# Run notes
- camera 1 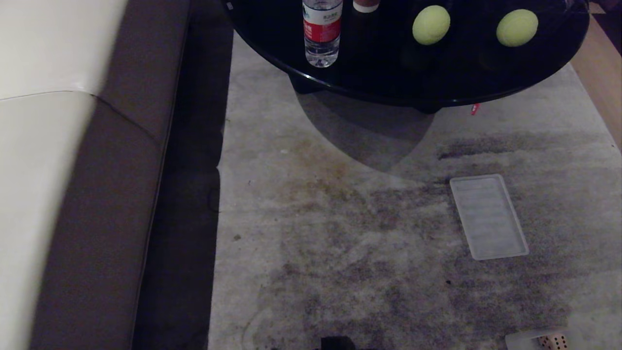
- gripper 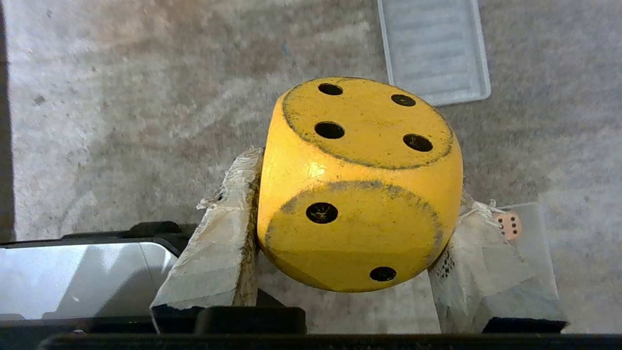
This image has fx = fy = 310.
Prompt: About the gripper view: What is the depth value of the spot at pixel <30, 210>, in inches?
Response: Around 26.5 inches.

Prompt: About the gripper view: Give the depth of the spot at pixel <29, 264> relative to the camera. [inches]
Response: Around 15.5 inches.

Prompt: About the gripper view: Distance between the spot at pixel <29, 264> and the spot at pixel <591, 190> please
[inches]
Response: Around 35.7 inches.

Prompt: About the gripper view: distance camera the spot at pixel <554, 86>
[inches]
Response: Around 23.3 inches.

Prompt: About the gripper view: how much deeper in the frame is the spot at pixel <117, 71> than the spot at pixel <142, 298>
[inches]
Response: Around 11.3 inches.

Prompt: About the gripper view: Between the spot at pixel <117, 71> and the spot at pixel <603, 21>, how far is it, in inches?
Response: Around 38.7 inches.

